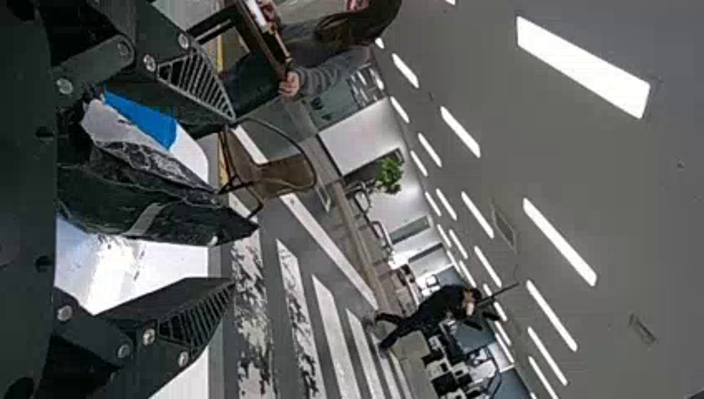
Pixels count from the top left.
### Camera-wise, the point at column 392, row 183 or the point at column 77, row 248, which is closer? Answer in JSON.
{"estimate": "point at column 77, row 248"}

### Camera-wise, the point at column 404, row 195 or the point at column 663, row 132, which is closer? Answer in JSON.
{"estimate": "point at column 663, row 132"}

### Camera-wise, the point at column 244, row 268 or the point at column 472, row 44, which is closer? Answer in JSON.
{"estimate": "point at column 244, row 268"}

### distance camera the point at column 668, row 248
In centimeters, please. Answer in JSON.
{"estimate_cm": 260}

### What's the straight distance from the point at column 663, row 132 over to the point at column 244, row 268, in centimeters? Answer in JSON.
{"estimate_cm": 278}

